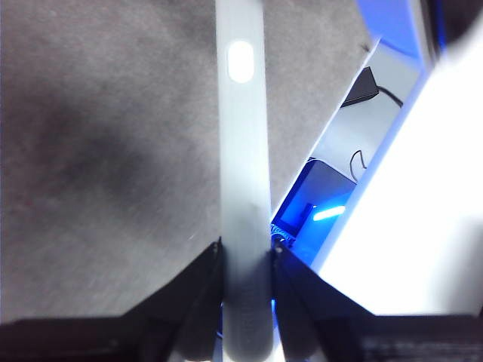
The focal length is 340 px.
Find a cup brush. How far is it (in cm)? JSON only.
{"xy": [244, 151], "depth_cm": 11.6}
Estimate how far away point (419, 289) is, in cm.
28.0
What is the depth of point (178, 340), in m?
0.075
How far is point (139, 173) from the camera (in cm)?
24.7
